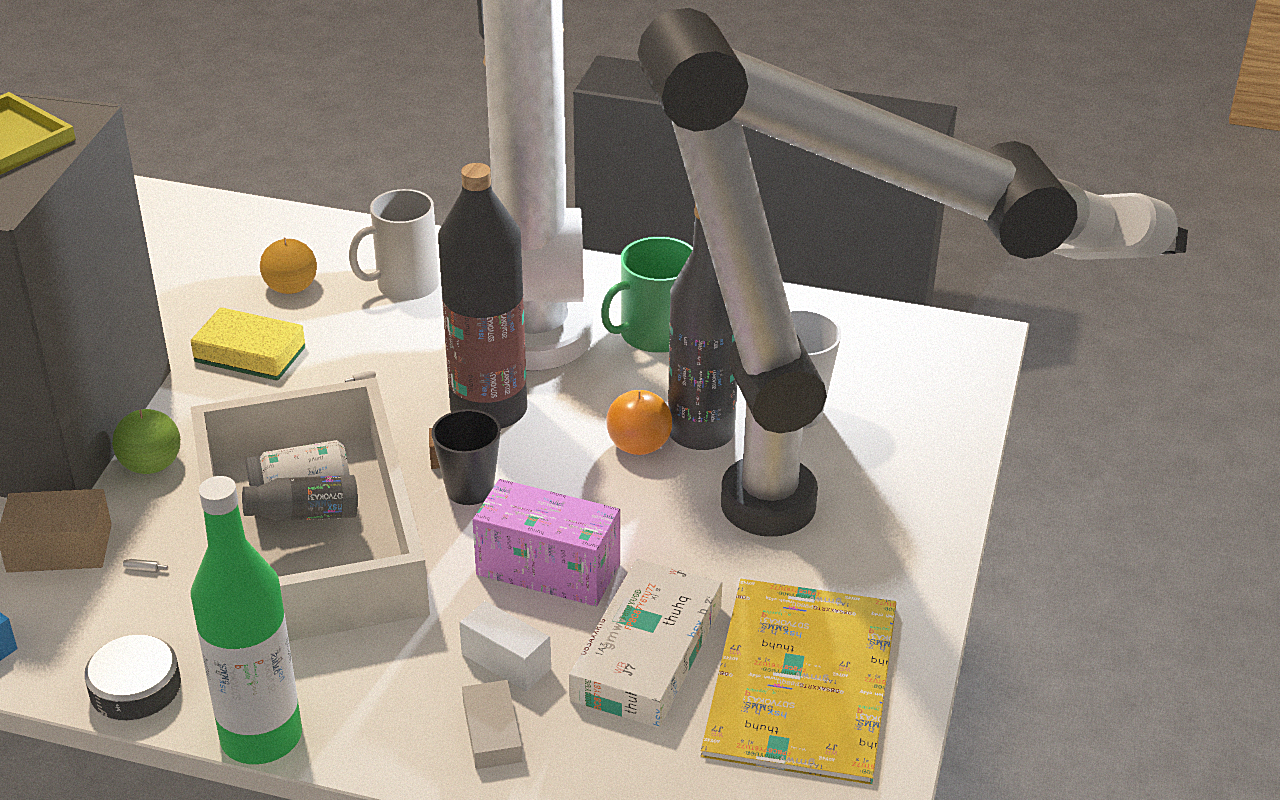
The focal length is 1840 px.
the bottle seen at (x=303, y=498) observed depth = 1.9 metres
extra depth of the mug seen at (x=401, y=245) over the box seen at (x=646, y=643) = 0.5 metres
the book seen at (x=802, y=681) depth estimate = 1.8 metres
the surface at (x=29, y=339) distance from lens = 1.8 metres
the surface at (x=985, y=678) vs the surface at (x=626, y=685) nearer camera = The surface at (x=626, y=685)
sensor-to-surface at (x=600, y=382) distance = 2.1 metres
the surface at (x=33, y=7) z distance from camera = 4.7 metres
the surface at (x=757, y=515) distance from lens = 1.9 metres
